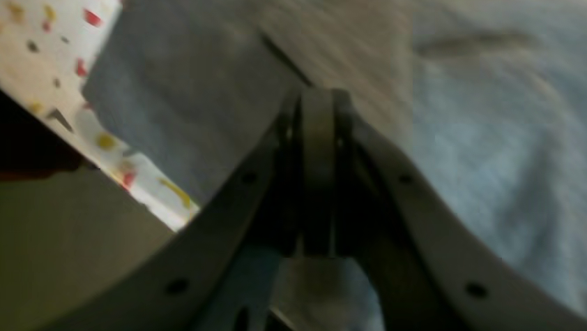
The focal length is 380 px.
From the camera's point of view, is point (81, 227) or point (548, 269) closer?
point (548, 269)

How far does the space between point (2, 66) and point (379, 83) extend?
0.901ft

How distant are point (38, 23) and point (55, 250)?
46.76 inches

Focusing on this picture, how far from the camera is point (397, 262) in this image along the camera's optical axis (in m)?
0.07

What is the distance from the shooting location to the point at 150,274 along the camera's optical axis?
63mm

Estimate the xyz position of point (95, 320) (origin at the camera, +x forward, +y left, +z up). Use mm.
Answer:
(55, 26, -21)

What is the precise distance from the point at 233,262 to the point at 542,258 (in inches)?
7.34

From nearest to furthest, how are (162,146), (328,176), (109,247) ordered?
1. (328,176)
2. (162,146)
3. (109,247)

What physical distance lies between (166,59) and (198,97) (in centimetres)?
3.4

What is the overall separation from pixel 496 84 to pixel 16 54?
1.053 ft

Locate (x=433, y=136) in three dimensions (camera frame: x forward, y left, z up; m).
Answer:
(0.192, -0.073, 0.015)

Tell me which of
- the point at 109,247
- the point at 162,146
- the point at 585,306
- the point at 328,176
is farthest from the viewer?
the point at 109,247

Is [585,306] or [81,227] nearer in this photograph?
[585,306]

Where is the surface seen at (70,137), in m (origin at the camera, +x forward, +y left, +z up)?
(0.270, 0.150, 0.019)

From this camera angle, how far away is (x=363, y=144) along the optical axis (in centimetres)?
9.3

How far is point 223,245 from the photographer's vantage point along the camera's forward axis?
6.8 centimetres

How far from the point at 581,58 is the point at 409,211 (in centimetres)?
16.6

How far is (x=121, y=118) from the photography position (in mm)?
254

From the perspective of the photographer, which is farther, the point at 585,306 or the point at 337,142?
the point at 585,306

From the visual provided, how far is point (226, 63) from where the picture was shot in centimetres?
22.8

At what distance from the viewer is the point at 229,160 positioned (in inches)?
9.03

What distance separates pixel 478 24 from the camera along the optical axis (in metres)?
0.18

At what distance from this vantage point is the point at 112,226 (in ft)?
3.85
